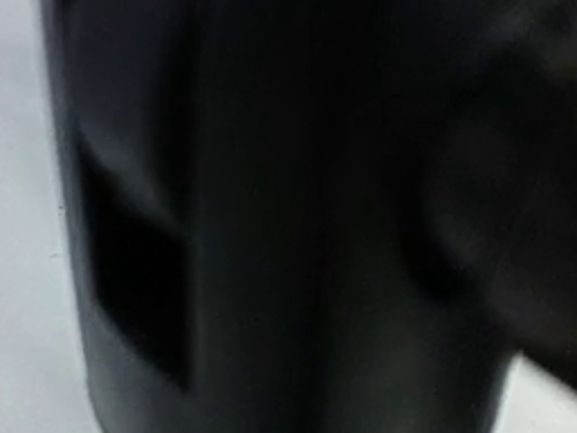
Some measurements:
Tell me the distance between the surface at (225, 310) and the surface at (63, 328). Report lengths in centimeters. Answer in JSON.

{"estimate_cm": 32.2}

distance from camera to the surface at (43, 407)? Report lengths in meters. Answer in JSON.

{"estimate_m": 0.319}

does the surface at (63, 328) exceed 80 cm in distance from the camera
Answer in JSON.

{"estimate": false}

